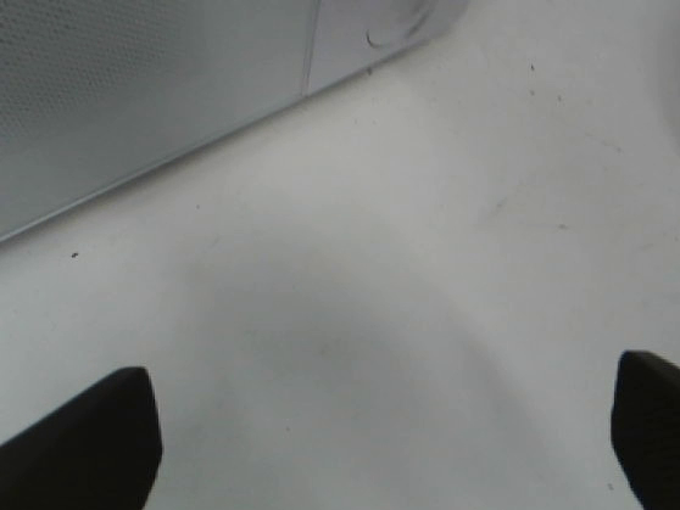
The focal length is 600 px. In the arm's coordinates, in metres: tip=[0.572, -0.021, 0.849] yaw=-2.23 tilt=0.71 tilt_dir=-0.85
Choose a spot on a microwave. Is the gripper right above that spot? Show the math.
Microwave: pixel (117, 85)
Spot straight below the gripper: (329, 445)
Offset right in the picture ≈ -0.079 m
Offset up in the picture ≈ 0.107 m
Picture right, in the arm's axes = (cos(yaw), sin(yaw)) = (cos(-2.23), sin(-2.23)) = (-0.612, -0.790)
Picture up, in the arm's axes = (-sin(yaw), cos(yaw)) = (0.790, -0.612)
Move = offset right × picture right + offset up × picture up = -0.079 × (-0.612, -0.790) + 0.107 × (0.790, -0.612) = (0.133, -0.003) m
Target = tip + move = (0.572, -0.021) + (0.133, -0.003) = (0.705, -0.024) m
Distance to move = √(0.133² + (-0.003)²) = 0.133 m
Lined up (within 0.02 m)? 0.133 ≥ 0.02, so no
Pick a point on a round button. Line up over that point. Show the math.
Round button: pixel (394, 31)
Spot straight below the gripper: (329, 445)
Offset right in the picture ≈ 0.019 m
Offset up in the picture ≈ 0.178 m
Picture right, in the arm's axes = (cos(yaw), sin(yaw)) = (cos(-2.23), sin(-2.23)) = (-0.612, -0.790)
Picture up, in the arm's axes = (-sin(yaw), cos(yaw)) = (0.790, -0.612)
Move = offset right × picture right + offset up × picture up = 0.019 × (-0.612, -0.790) + 0.178 × (0.790, -0.612) = (0.129, -0.124) m
Target = tip + move = (0.572, -0.021) + (0.129, -0.124) = (0.701, -0.145) m
Distance to move = √(0.129² + (-0.124)²) = 0.179 m
Lined up before moving (within 0.02 m)? 0.179 ≥ 0.02, so no
